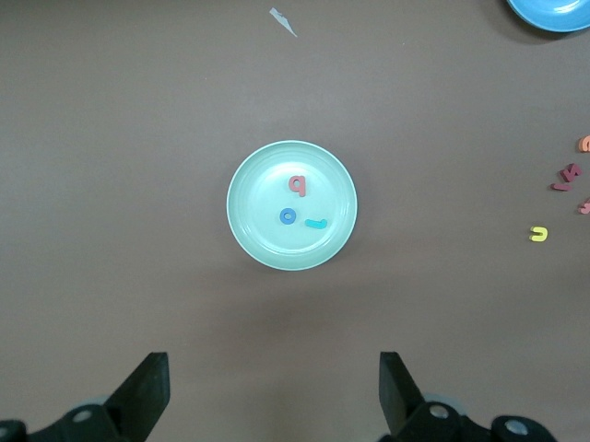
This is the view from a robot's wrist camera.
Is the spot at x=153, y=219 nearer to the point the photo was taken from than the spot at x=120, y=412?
No.
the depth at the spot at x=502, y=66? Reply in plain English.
Somewhere near 0.539 metres.
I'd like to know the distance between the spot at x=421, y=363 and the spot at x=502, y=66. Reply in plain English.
approx 0.493 metres
